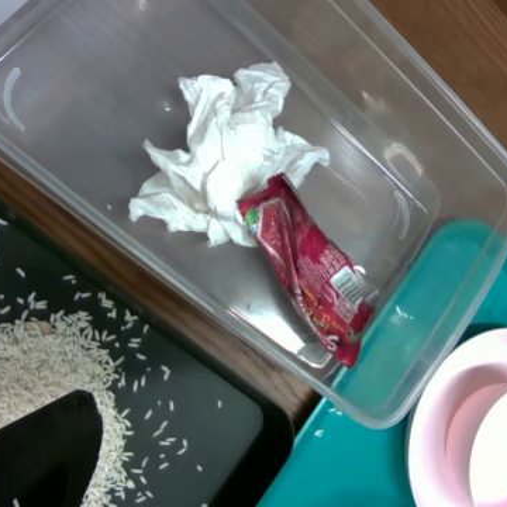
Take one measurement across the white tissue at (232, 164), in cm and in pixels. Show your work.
Actual size ≈ 12.3 cm
Edges: (208, 240), (265, 64)
Size in pixels = √((265 - 208)² + (240 - 64)²) = 185 px
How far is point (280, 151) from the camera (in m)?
0.30
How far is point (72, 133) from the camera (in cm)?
28.9
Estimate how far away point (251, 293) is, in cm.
32.4
